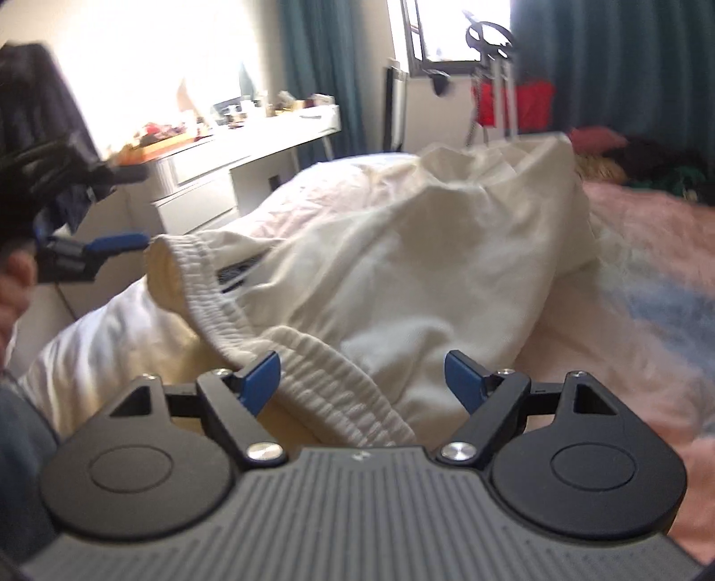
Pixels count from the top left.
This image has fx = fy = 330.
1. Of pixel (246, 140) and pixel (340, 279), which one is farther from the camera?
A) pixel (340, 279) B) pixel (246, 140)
B) pixel (246, 140)
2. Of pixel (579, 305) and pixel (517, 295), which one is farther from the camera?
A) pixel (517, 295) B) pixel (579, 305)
B) pixel (579, 305)
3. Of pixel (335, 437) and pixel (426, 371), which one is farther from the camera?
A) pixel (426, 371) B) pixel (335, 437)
A) pixel (426, 371)
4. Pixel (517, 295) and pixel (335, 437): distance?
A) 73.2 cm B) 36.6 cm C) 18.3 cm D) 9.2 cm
C) 18.3 cm
